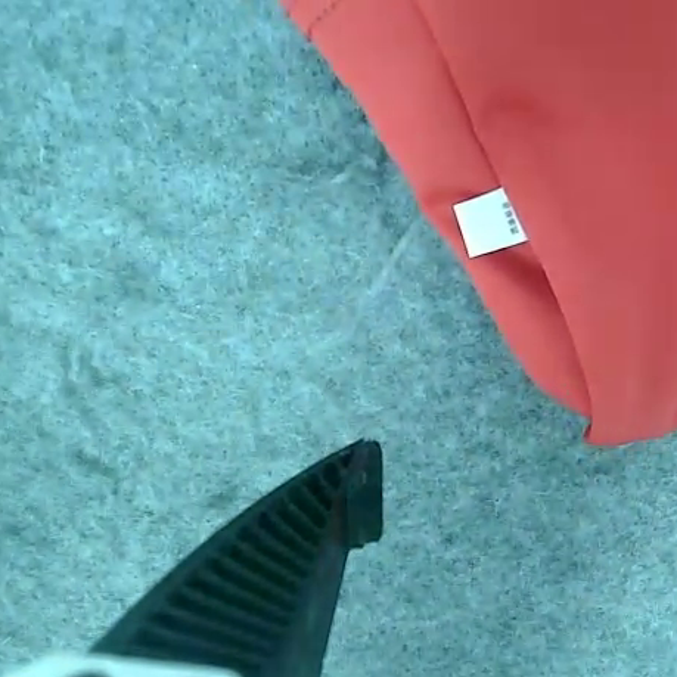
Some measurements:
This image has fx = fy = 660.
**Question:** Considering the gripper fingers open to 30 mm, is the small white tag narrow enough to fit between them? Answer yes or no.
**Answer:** yes

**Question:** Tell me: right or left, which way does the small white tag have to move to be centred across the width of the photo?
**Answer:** left

